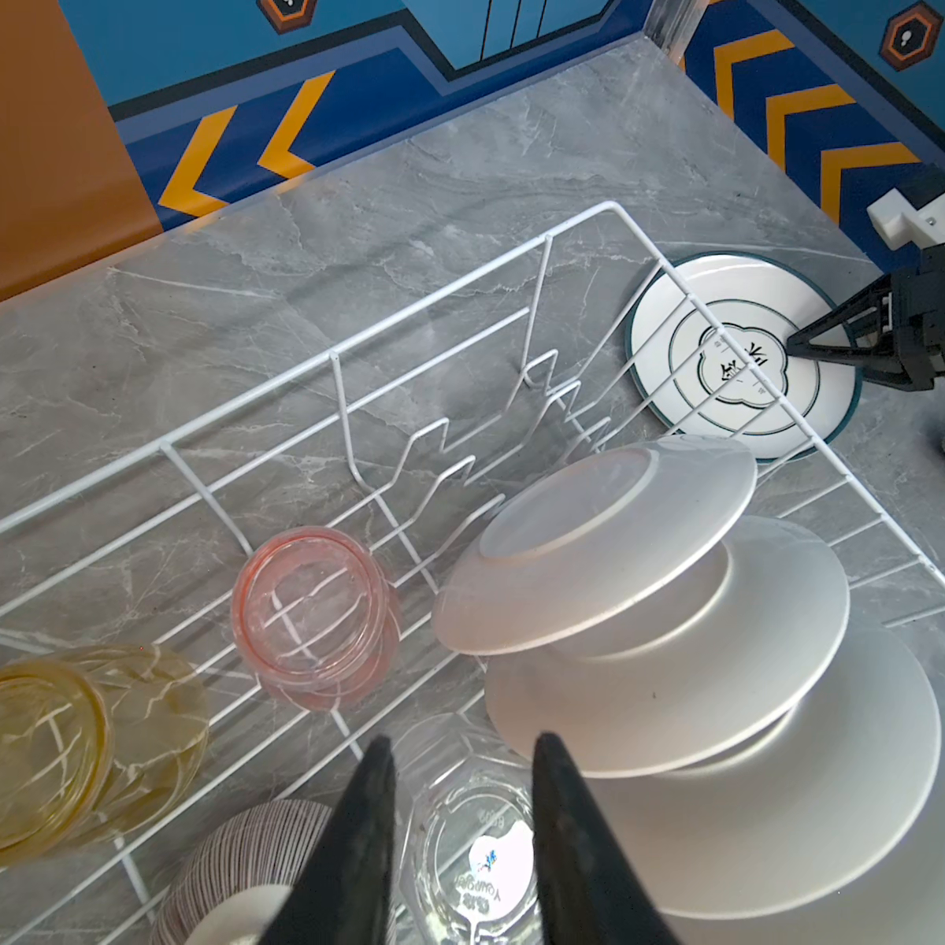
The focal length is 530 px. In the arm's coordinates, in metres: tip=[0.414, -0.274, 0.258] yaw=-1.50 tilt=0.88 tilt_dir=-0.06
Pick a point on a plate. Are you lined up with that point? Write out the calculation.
Plate: at (661, 687)
Spot straight below the gripper: (397, 726)
Offset right in the picture ≈ 0.096 m
Offset up in the picture ≈ 0.015 m
Picture right, in the arm's axes = (cos(yaw), sin(yaw)) = (cos(-1.50), sin(-1.50)) = (0.071, -0.997)
Picture up, in the arm's axes = (-sin(yaw), cos(yaw)) = (0.997, 0.071)
Move = offset right · picture right + offset up · picture up = 0.096 · (0.071, -0.997) + 0.015 · (0.997, 0.071) = (0.022, -0.095) m
Target = tip + move = (0.414, -0.274) + (0.022, -0.095) = (0.436, -0.369) m
Length of the move = √(0.022² + (-0.095)²) = 0.098 m
Lined up (within 0.02 m)? 0.098 ≥ 0.02, so no
